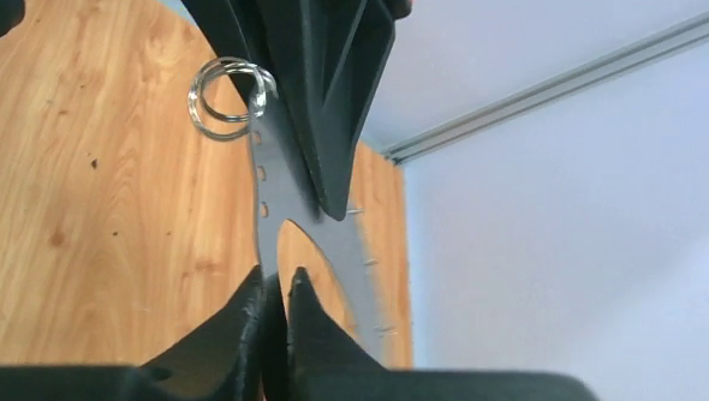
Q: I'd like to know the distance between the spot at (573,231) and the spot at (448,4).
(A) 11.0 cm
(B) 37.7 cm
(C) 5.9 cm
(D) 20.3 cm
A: B
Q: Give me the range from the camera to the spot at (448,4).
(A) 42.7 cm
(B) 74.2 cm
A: B
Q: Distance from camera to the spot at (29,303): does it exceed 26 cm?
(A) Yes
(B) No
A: A
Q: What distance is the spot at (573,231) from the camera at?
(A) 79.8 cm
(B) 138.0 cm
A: A
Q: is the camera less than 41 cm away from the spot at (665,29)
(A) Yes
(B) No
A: B
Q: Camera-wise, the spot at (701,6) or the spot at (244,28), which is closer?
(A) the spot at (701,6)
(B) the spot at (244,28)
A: B
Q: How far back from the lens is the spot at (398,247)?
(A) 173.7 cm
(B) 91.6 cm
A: B
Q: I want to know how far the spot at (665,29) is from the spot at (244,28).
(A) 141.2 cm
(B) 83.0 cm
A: B
